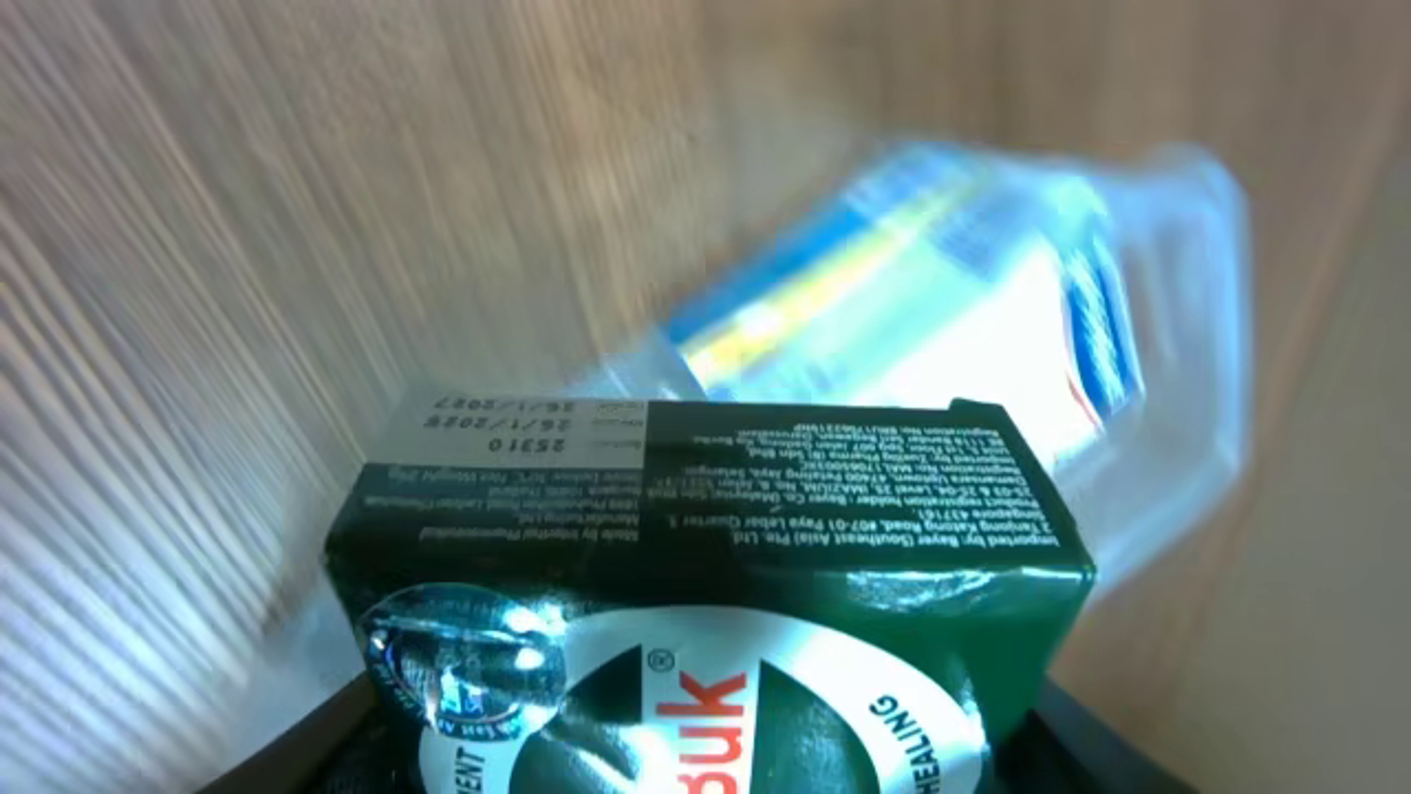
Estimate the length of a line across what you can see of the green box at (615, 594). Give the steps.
Real size ≈ 6.2 cm
Edge pixels: (337, 589), (1080, 605)
Apparent size = √((1080 - 337)² + (605 - 589)²) = 743 px
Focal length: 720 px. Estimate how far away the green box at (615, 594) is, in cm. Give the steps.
Distance = focal length × real size / apparent size = 720 × 6.2 / 743 = 6.0 cm
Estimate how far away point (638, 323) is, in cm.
23.3
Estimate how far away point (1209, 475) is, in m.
0.42
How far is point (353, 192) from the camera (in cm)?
18.3
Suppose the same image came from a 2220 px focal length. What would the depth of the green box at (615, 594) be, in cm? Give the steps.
Distance = focal length × real size / apparent size = 2220 × 6.2 / 743 = 18.5 cm
